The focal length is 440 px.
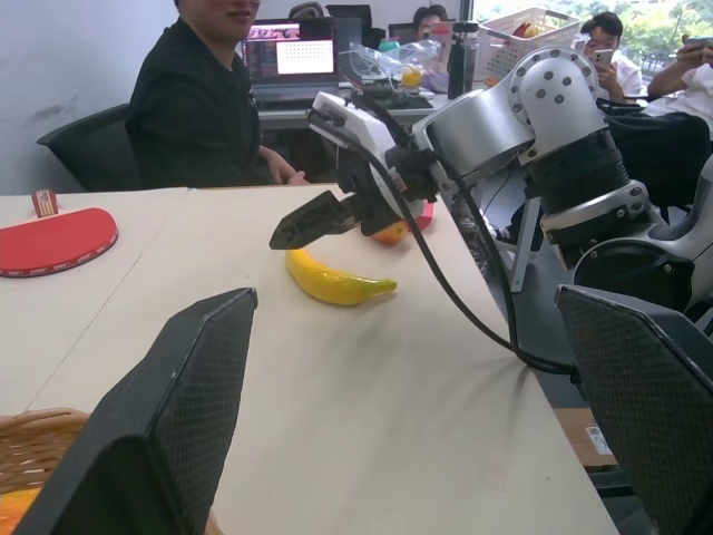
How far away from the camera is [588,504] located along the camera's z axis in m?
0.281

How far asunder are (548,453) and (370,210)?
0.218 m

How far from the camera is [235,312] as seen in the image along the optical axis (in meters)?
0.088

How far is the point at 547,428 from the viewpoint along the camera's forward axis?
1.079 ft

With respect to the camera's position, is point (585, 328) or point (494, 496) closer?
point (585, 328)

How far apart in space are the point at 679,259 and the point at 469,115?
16.5 cm

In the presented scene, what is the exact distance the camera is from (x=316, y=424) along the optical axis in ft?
1.116

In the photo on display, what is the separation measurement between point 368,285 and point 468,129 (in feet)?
0.671

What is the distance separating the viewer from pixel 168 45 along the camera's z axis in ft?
3.049

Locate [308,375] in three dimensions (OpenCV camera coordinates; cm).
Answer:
(-4.4, 9.3, 38.6)

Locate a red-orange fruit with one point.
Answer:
(392, 233)

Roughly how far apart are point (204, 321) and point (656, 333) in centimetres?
7.5

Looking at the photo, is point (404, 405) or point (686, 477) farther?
point (404, 405)

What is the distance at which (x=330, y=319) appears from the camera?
17.67 inches

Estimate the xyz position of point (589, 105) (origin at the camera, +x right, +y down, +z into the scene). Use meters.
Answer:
(0.156, -0.110, 0.293)

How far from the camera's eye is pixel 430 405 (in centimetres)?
35.2

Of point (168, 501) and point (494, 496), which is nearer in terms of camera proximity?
point (168, 501)

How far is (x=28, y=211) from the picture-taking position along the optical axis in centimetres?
71.4
